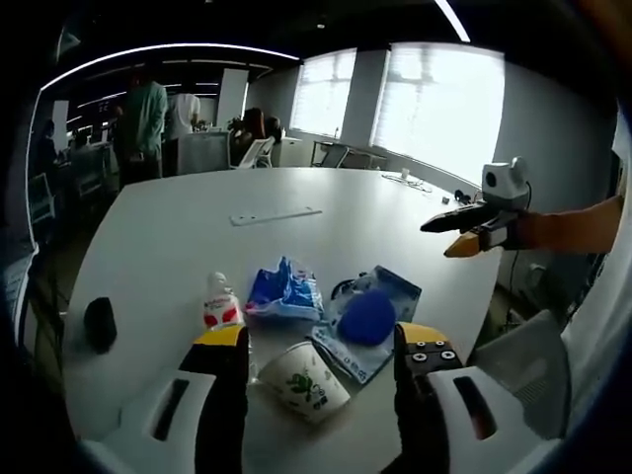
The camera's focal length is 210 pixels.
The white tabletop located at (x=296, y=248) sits 18.6 in from the camera.
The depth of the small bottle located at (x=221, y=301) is 9.2 in.
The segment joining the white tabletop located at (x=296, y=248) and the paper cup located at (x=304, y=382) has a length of 13.0 in.
